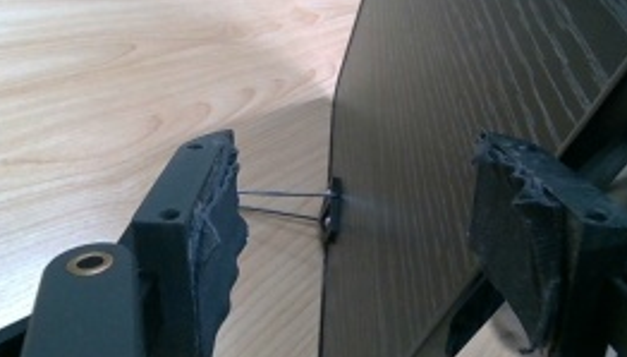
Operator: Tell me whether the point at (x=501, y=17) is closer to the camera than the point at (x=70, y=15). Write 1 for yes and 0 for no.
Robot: 1
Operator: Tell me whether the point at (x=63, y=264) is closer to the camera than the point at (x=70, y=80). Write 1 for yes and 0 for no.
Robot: 1
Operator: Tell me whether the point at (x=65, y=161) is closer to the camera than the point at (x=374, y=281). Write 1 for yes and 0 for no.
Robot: 0
